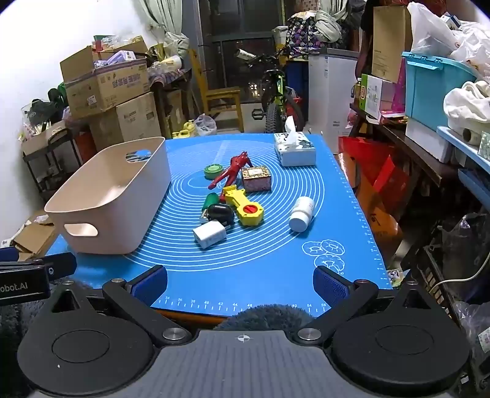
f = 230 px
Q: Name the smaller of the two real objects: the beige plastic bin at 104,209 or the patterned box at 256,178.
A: The patterned box
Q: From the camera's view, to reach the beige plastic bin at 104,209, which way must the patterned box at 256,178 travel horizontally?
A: Left
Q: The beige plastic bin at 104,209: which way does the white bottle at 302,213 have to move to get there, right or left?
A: Left
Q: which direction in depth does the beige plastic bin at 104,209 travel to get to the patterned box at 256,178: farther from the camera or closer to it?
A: Farther
